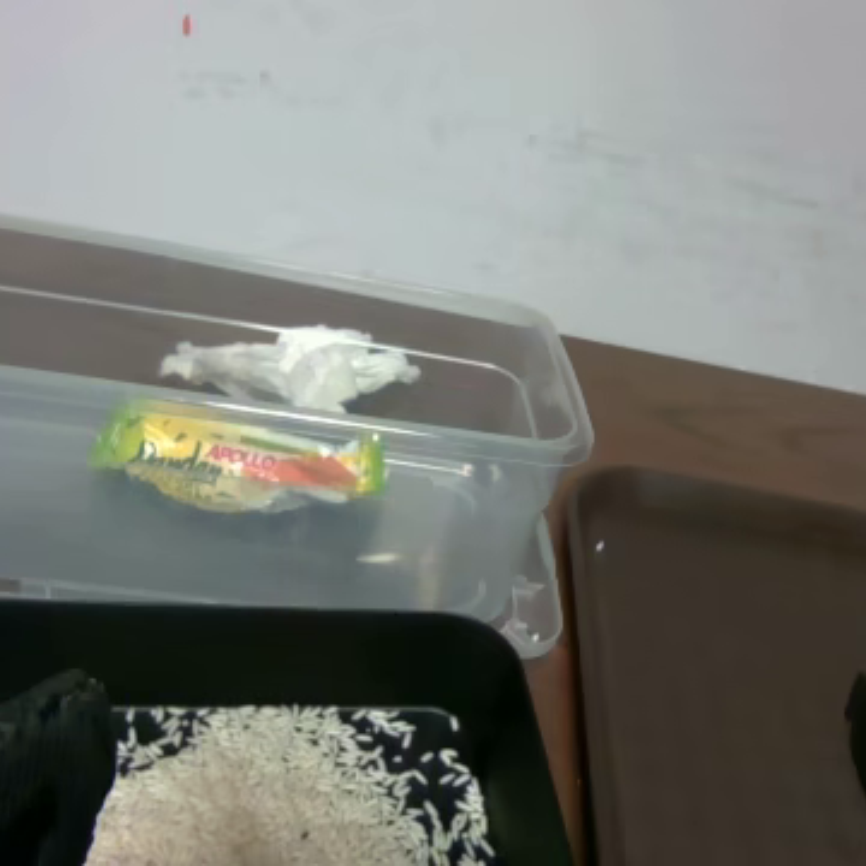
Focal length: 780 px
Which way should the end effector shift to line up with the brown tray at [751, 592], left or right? right
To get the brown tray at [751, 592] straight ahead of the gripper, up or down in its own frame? down
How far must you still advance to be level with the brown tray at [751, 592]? 24.5 cm
